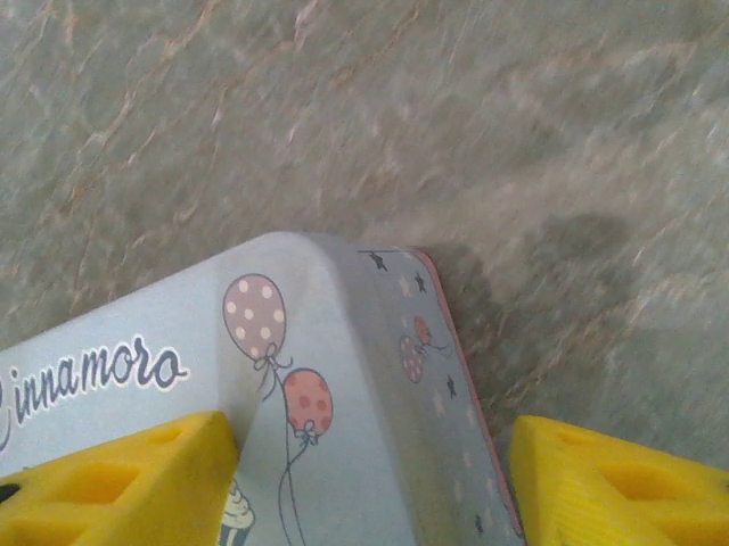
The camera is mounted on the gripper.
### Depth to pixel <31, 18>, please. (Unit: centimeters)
23.1 cm

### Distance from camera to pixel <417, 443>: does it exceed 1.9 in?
Yes

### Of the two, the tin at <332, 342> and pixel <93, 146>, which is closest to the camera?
The tin at <332, 342>

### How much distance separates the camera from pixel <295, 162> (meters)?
0.170 m

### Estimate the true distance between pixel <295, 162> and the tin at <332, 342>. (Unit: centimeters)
10.5 cm

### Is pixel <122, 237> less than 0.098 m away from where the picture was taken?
No

